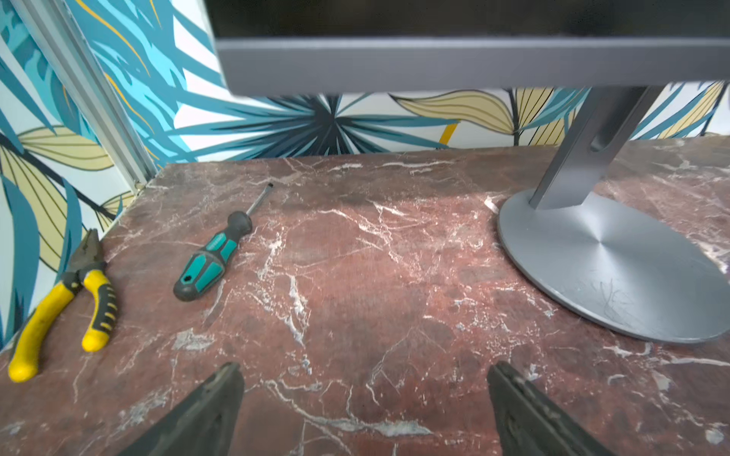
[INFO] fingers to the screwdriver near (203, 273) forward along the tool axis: 12.0 cm
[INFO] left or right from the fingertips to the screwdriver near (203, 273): left
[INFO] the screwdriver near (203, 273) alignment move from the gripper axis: left 14.0 cm, then down 4.7 cm
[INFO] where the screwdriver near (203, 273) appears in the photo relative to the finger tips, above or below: above
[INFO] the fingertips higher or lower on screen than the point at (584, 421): higher
